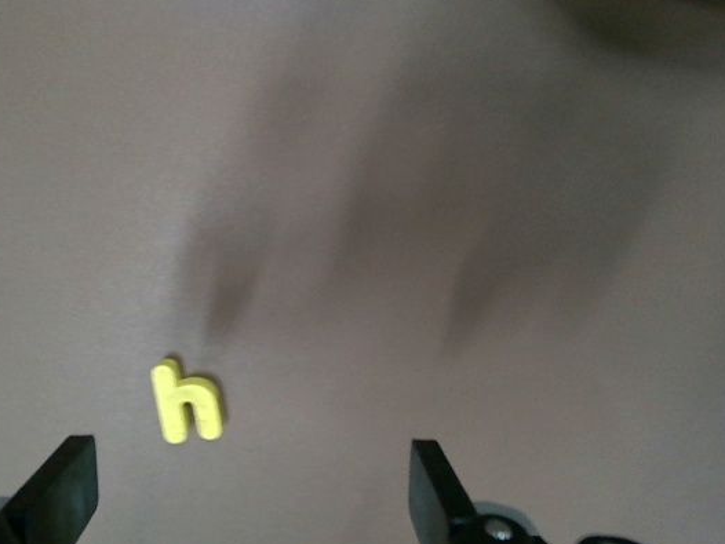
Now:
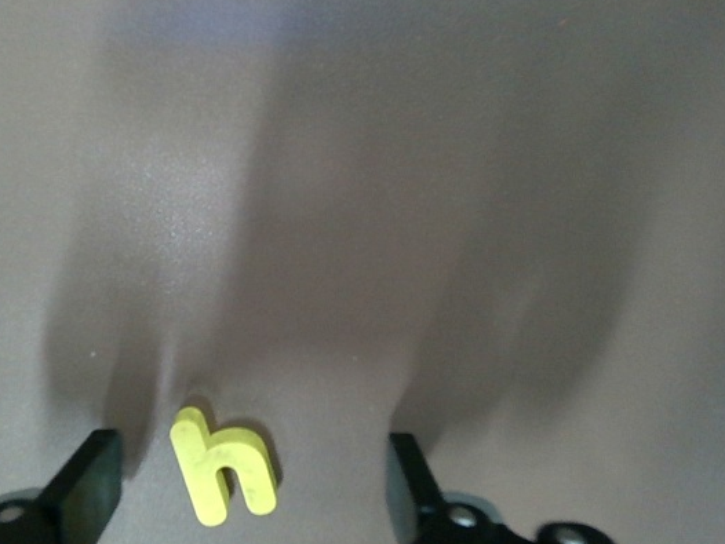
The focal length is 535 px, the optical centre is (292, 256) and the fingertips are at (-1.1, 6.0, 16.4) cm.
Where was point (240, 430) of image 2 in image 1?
[202, 379]
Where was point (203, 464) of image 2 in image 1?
[171, 398]
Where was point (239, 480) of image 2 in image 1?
[196, 412]
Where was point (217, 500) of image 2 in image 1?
[179, 425]
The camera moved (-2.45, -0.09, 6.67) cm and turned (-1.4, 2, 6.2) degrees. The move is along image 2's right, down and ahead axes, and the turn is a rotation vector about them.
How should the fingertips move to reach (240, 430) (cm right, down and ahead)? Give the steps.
Same point in image 1: (202, 379)
Lens distortion: small
With the camera's turn undone = (202, 379) rotated by (1.4, -2, -6.2) degrees = (196, 376)
Shift in y = 376 - 430 = -54 px
Pixels from centre = 376 - 256 = 120 px
Depth = (focal length · move down - pixels from centre · move ahead) / shift = (535 · (-0.09) - 120 · 6.67) / (-54) = (-48.15 - 800.4) / (-54) = -848.55 / (-54) = 15.7 cm
Right of the camera = (x - centre x) · depth / focal length = (240 - 292) · 15.7 / 535 = -1.5 cm
Down from the camera = (y - centre y) · depth / focal length = (430 - 256) · 15.7 / 535 = 5.1 cm
From the fingertips = (right, down, depth) - fingertips = (-1.5, 5.1, 15.7) - (-1.1, 6.0, 16.4) = (-0.4, -0.9, -0.7) cm
Between the fingers? yes
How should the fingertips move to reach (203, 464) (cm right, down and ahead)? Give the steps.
Same point in image 1: (171, 398)
Lens distortion: small
With the camera's turn undone = (171, 398) rotated by (1.4, -2, -6.2) degrees = (168, 398)
Shift in y = 398 - 464 = -66 px
Pixels from centre = 398 - 256 = 142 px
Depth = (focal length · move down - pixels from centre · move ahead) / shift = (535 · (-0.09) - 142 · 6.67) / (-66) = (-48.15 - 947.14) / (-66) = -995.29 / (-66) = 15.1 cm
Right of the camera = (x - centre x) · depth / focal length = (203 - 292) · 15.1 / 535 = -2.5 cm
Down from the camera = (y - centre y) · depth / focal length = (464 - 256) · 15.1 / 535 = 5.9 cm
From the fingertips = (right, down, depth) - fingertips = (-2.5, 5.9, 15.1) - (-1.1, 6.0, 16.4) = (-1.4, -0.1, -1.3) cm
Between the fingers? yes
